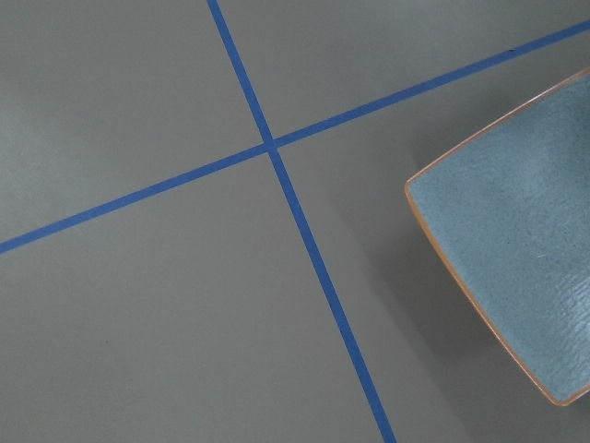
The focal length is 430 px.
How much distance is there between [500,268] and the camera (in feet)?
1.122

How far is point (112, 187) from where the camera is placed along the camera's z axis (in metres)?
0.420

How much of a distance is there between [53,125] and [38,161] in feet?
0.129

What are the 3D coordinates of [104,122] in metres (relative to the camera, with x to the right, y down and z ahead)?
(-0.193, -0.103, 0.434)

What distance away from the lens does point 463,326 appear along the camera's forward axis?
0.386 metres

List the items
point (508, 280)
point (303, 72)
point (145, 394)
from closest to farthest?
1. point (508, 280)
2. point (145, 394)
3. point (303, 72)

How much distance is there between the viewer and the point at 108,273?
15.89 inches

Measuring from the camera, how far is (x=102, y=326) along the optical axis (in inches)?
15.52

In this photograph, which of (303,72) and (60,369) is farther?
(303,72)

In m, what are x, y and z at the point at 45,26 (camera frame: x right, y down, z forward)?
(-0.268, -0.212, 0.458)

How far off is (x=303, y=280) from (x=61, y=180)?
10.19 inches

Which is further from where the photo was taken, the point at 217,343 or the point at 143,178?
the point at 143,178

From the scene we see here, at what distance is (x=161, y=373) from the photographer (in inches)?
15.15

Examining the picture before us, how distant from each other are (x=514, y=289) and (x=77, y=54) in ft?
1.564

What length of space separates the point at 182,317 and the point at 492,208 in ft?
0.947

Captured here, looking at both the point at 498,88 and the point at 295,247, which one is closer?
the point at 295,247

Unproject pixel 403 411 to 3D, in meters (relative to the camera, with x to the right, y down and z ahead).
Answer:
(0.094, 0.164, 0.373)

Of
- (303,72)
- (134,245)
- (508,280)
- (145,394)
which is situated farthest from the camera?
(303,72)

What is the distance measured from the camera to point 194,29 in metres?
0.452

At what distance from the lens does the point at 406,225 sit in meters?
0.405

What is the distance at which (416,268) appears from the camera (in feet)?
1.303

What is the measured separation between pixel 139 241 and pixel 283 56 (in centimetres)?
23.6

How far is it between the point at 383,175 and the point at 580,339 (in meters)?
0.209
